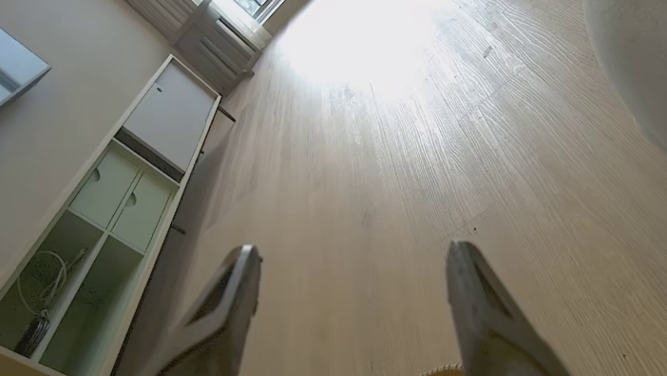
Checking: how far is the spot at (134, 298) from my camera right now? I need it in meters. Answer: Roughly 1.522 meters
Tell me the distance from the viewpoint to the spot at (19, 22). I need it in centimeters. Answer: Roughly 264.7 centimeters
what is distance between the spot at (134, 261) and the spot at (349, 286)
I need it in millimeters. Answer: Roughly 993 millimeters
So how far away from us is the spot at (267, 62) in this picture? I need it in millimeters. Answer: Roughly 3319 millimeters
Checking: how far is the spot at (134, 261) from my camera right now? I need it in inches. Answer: Roughly 65.5 inches
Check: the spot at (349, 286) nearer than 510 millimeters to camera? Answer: No
